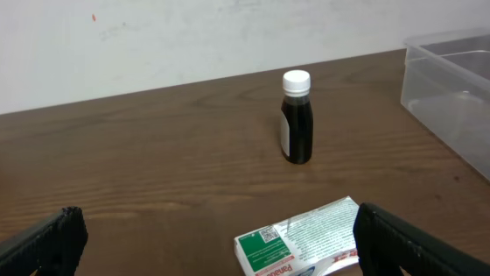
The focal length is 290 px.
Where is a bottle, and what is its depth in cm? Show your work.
Position in the image: (297, 123)
Edges: (281, 116), (311, 116)
Apparent size = 311 - 281 = 30 px
True size ≈ 3.5 cm
Depth = focal length · true size / apparent size = 290 · 3.5 / 30 = 33.8 cm
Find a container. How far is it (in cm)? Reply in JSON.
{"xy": [447, 79], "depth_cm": 32.7}
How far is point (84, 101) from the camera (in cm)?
62.5
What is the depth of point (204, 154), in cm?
40.4
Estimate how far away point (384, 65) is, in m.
0.555
